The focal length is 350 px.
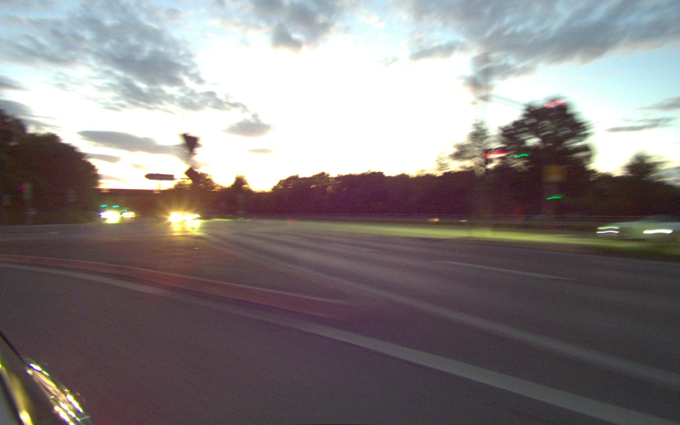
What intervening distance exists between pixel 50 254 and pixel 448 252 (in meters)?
12.4

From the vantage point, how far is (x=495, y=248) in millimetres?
11435

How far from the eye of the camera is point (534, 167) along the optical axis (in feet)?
108

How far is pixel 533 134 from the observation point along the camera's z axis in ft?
103

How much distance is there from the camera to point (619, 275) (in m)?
6.85

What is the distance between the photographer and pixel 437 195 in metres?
42.4

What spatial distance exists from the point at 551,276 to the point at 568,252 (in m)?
3.97

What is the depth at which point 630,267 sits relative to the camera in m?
7.57

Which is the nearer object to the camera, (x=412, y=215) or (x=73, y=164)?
(x=412, y=215)

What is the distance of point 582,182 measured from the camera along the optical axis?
3331 centimetres

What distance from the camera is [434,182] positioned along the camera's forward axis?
4170 centimetres

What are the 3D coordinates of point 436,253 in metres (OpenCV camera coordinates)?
(3.12, 1.26, 10.79)

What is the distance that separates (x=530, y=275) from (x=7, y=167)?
58.5 metres

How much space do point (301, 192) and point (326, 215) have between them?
1218cm

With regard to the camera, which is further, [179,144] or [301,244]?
[301,244]

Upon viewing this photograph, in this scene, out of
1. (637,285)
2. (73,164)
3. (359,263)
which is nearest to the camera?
(637,285)

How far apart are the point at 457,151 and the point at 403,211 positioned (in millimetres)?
10315

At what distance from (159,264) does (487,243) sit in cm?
1054

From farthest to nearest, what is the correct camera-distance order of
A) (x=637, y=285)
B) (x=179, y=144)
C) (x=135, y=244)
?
(x=135, y=244)
(x=179, y=144)
(x=637, y=285)

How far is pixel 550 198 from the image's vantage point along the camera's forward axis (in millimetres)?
32549

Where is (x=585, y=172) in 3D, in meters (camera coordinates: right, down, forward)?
(20.78, -3.15, 29.27)

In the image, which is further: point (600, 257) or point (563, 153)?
point (563, 153)

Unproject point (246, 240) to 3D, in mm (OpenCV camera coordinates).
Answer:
(-4367, 1398, 17549)
